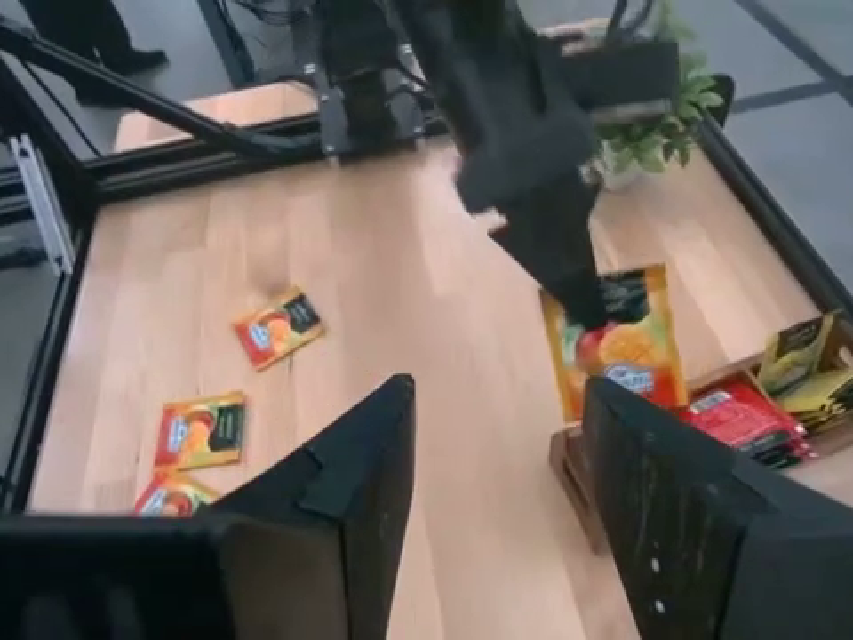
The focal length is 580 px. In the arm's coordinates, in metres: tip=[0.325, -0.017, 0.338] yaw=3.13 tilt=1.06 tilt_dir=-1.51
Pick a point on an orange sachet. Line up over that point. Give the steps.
Orange sachet: at (613, 349)
Where the gripper would land: below the image
Error right in the image ≈ 0.060 m
Error up in the image ≈ 0.128 m
Image right, in the arm's axes = (cos(yaw), sin(yaw)) = (cos(3.13), sin(3.13)) = (-1.000, 0.012)
Image up, in the arm's axes = (-sin(yaw), cos(yaw)) = (-0.012, -1.000)
Move = error right × image right + error up × image up = 0.060 × (-1.000, 0.012) + 0.128 × (-0.012, -1.000) = (-0.062, -0.127) m
Goal = tip + move = (0.325, -0.017) + (-0.062, -0.127) = (0.263, -0.144) m
Distance to move = √((-0.062)² + (-0.127)²) = 0.141 m
Lined up before the move (within 0.02 m)? 0.141 ≥ 0.02, so no
